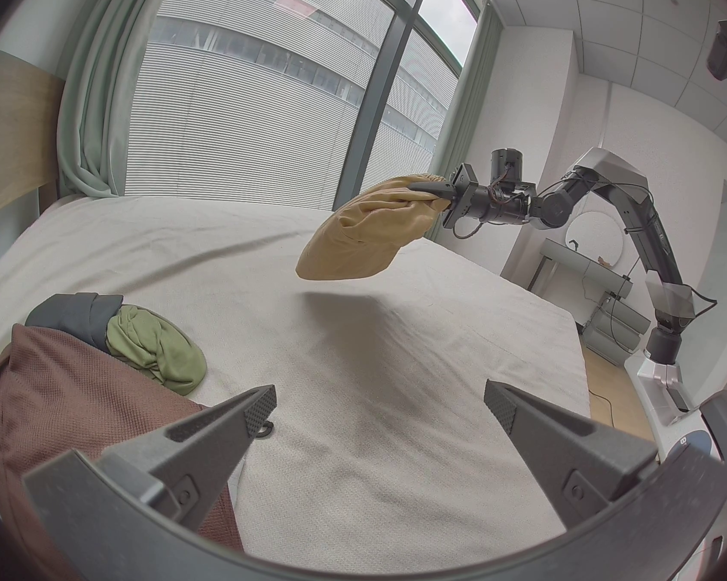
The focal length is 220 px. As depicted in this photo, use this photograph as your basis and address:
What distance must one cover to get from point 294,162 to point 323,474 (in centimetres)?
139.5

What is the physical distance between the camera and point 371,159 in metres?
1.42

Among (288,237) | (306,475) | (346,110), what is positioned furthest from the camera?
(346,110)

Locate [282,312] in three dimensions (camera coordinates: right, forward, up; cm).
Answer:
(-13.5, 36.3, -3.7)

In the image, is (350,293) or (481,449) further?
(350,293)

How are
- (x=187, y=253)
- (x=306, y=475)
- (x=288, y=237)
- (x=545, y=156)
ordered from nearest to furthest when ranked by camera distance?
(x=306, y=475) < (x=187, y=253) < (x=288, y=237) < (x=545, y=156)

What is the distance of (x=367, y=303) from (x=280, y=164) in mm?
1086

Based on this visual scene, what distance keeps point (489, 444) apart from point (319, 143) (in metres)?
1.52

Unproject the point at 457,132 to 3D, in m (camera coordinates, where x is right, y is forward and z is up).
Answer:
(0.821, 1.582, 1.397)

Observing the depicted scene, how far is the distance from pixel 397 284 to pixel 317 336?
0.32m

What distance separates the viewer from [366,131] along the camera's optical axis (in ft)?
4.08

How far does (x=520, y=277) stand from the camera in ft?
7.10

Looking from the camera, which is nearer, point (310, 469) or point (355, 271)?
point (310, 469)

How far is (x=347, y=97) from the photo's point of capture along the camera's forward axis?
1.11 m

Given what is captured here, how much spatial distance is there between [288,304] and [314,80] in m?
1.32

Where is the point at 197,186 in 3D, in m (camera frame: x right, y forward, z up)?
(-0.814, 0.870, 0.491)

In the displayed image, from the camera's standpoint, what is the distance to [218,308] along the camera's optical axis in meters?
0.32

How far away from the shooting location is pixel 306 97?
0.96 m

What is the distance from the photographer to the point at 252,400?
7.9cm

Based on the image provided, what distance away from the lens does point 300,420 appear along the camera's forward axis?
0.715ft

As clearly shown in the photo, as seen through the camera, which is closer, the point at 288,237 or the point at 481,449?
the point at 481,449

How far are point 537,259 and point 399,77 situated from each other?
2.21 metres

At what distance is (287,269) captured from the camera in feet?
1.61
